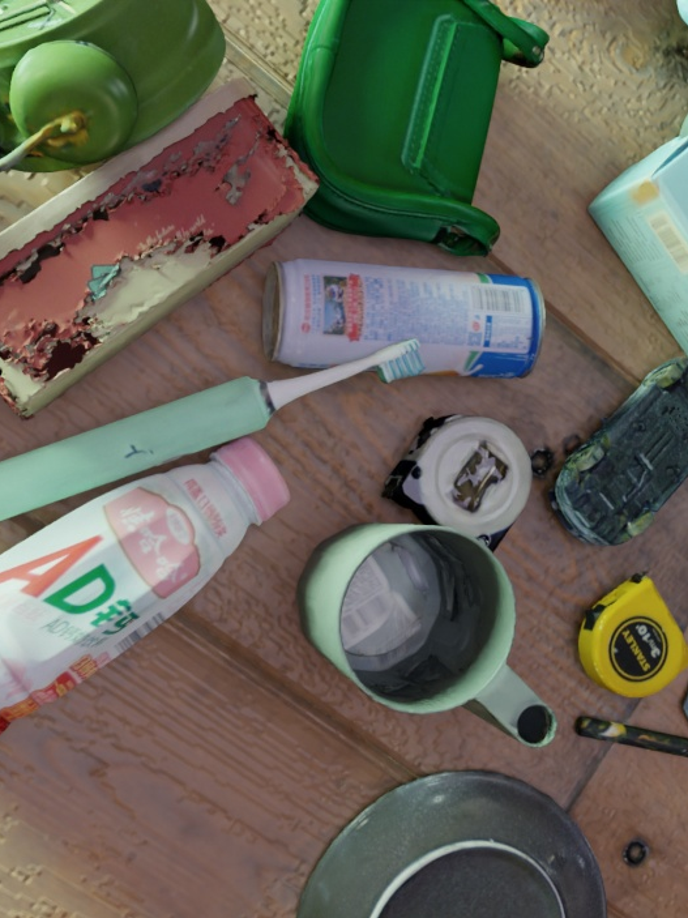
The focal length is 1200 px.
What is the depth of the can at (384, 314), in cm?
60.0
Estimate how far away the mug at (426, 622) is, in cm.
57.8
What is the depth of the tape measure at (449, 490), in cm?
62.1
